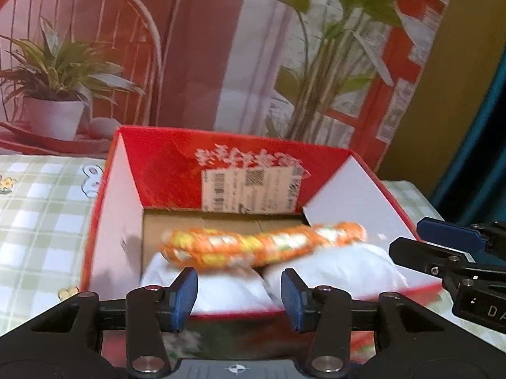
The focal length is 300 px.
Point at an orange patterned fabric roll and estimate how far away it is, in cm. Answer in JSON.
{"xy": [194, 247], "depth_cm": 23.1}
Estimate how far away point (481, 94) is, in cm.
56.3
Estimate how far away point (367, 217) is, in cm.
34.5
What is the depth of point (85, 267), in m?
0.175
